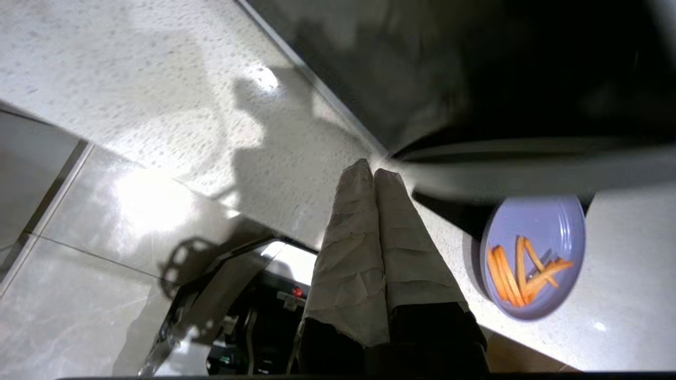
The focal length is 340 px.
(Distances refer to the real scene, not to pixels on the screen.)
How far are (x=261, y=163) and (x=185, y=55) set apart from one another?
0.115 meters

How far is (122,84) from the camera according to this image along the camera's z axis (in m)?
0.287

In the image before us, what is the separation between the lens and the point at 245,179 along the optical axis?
0.331m

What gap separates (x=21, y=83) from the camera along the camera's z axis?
0.264 meters

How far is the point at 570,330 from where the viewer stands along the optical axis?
1.816 ft

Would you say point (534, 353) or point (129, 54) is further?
point (534, 353)

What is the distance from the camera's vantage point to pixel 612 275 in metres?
0.590

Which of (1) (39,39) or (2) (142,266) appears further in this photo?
(2) (142,266)

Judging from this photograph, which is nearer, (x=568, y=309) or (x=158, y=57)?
(x=158, y=57)

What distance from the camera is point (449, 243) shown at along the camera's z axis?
43.3 centimetres

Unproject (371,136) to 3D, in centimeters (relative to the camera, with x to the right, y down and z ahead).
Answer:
(3.3, -6.1, 37.8)

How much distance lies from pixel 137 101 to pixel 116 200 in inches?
38.96

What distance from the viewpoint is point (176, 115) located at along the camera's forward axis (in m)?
0.305

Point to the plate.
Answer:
[548, 221]

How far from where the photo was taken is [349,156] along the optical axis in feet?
1.220

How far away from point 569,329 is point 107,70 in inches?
27.42

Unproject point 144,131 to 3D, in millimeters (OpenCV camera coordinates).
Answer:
(-169, -53, 297)

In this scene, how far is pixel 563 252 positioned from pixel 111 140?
22.89 inches
